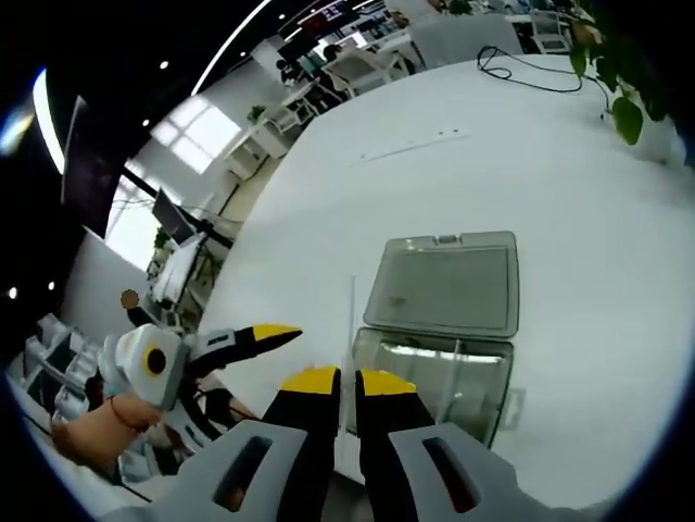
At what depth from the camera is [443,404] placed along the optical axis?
0.19 metres

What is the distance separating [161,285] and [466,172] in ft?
8.47

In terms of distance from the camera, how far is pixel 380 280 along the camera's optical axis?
0.27m

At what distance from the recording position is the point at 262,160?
427.4 cm

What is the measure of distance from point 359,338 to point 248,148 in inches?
194.55

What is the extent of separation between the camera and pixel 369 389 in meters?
0.09

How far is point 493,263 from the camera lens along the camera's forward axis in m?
0.21

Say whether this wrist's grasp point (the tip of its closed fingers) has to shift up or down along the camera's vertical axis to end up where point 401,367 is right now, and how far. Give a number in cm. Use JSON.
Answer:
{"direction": "down", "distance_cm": 5.2}

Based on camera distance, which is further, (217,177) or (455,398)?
(217,177)

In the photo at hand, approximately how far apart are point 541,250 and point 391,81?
1.92 metres

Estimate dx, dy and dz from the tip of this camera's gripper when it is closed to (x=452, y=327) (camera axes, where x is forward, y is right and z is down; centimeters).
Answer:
(7.4, 9.6, -0.2)

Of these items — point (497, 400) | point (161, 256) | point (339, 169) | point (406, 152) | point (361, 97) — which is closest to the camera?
point (497, 400)

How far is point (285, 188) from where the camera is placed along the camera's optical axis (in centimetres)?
69.5

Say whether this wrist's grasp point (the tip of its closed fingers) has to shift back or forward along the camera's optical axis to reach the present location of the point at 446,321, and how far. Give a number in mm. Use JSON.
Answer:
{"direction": "forward", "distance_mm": 82}

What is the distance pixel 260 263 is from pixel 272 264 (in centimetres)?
6.1

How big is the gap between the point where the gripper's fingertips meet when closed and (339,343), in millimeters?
181

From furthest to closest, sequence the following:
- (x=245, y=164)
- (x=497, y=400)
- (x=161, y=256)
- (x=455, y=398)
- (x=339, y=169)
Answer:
1. (x=245, y=164)
2. (x=161, y=256)
3. (x=339, y=169)
4. (x=455, y=398)
5. (x=497, y=400)

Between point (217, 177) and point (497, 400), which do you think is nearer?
point (497, 400)

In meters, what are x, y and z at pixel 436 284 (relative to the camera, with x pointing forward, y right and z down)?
(0.237, 0.095, 0.020)

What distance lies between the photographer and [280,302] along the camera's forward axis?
0.42 m

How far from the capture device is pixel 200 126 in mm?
3587

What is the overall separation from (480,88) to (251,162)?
4695mm

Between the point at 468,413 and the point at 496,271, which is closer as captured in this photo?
the point at 468,413

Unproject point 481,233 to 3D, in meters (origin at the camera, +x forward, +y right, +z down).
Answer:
(0.222, 0.147, -0.036)

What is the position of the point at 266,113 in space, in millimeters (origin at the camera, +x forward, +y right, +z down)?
(2872, -1285, -2386)

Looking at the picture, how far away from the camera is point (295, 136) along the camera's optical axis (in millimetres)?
3372

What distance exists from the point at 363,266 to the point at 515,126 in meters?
0.40
